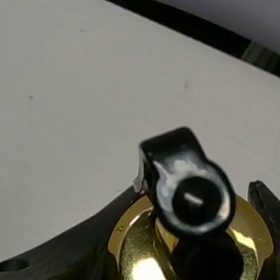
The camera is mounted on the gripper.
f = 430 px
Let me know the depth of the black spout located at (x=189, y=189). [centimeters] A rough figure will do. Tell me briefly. The z-distance from the camera to the black spout located at (x=189, y=189) is 9 cm.
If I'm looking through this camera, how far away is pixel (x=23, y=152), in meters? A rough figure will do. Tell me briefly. Seen from the camera, pixel (x=23, y=152) lies at a depth of 0.47 m.
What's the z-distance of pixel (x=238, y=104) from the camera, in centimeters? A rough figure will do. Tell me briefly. Along the camera's viewing axis, pixel (x=238, y=104) is 48 cm out.
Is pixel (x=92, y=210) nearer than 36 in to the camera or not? Yes
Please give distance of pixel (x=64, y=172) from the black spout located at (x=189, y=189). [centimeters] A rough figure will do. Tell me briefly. Going straight from pixel (x=64, y=172) to the black spout located at (x=189, y=189) covers 38 cm.
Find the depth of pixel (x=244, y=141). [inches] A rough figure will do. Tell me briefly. The estimated depth of pixel (x=244, y=141) from the camera is 18 in.
